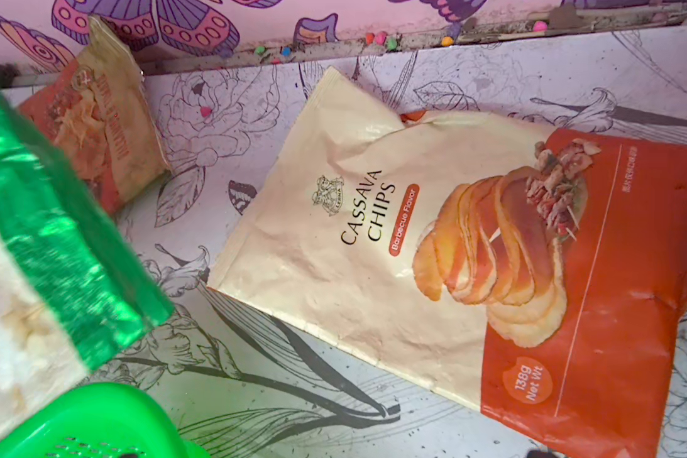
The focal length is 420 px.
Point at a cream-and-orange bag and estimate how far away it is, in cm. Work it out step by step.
Position in the image: (486, 249)
Edges: (235, 229), (677, 321)
Size in the image = sqrt((677 - 235)^2 + (321 - 229)^2) = 451 px
Actual size: about 28.4 cm
Distance from the camera = focal length * actual size / size in the image = 420 * 28.4 / 451 = 26.4 cm
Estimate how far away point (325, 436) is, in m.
0.289
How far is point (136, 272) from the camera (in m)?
0.182
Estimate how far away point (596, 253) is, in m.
0.254
